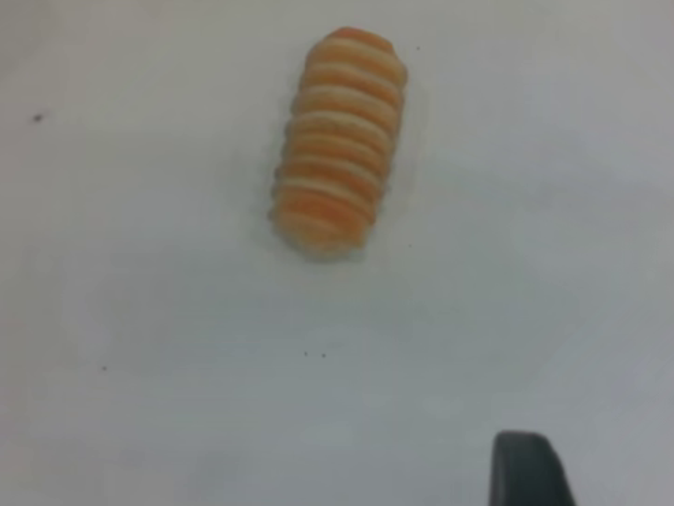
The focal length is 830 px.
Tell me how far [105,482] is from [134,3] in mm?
316

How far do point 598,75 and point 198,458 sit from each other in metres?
0.338

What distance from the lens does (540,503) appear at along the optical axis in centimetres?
10.1

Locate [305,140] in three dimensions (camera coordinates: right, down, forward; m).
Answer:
(-0.017, -0.062, 0.461)

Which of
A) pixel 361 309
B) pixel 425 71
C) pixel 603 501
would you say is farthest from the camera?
pixel 425 71

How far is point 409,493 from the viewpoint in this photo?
0.409 metres

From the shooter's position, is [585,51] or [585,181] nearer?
[585,181]

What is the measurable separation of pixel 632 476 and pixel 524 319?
96 mm

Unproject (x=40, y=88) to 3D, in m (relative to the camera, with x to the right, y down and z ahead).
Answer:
(-0.185, -0.103, 0.529)

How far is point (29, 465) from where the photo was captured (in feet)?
1.369

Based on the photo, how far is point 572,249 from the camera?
0.473 m

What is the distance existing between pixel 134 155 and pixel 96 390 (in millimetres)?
148

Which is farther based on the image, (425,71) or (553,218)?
(425,71)

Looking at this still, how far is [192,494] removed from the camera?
40.9 centimetres

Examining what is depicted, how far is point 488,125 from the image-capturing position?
514 mm

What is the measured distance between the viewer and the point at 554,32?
548 millimetres

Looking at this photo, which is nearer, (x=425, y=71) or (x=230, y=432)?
(x=230, y=432)

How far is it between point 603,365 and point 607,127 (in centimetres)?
15.6

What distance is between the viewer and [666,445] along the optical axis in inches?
16.52

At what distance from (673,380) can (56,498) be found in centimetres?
32.0

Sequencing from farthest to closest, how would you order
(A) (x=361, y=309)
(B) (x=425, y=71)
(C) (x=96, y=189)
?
(B) (x=425, y=71), (C) (x=96, y=189), (A) (x=361, y=309)

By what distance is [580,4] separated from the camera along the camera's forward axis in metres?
0.558

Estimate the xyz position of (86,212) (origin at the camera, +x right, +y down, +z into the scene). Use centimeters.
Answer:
(-14.5, -2.3, 48.6)
